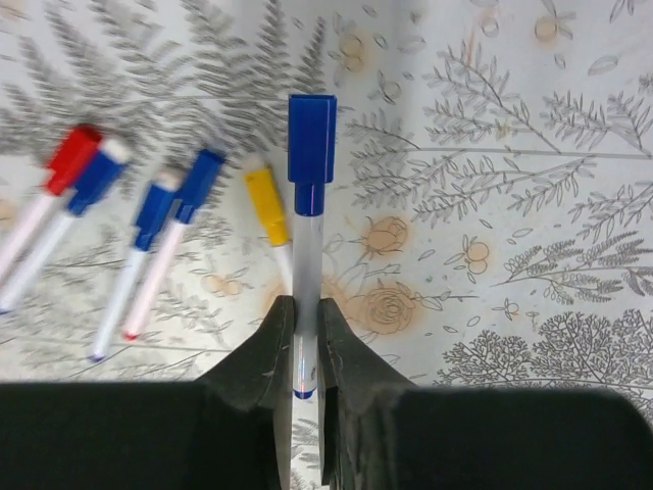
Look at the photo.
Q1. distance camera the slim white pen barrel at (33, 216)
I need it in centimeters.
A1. 20.0

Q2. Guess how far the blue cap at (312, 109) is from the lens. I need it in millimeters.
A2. 117

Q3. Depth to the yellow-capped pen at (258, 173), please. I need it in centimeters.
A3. 18.6

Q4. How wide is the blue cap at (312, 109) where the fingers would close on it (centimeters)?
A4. 1.2

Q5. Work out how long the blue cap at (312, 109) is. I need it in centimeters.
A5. 3.3

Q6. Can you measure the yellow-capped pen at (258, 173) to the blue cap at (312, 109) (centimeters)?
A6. 7.3

